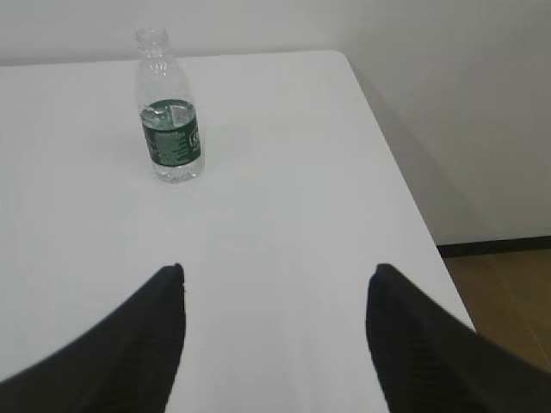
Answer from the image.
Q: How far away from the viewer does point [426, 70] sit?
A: 80 centimetres
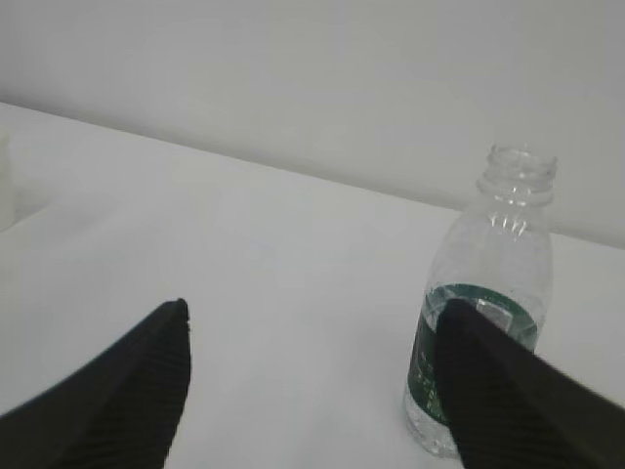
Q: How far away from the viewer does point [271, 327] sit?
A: 36 centimetres
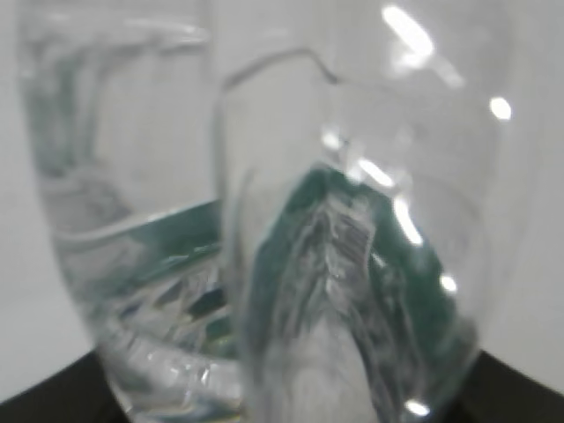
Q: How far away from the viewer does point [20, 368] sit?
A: 27 centimetres
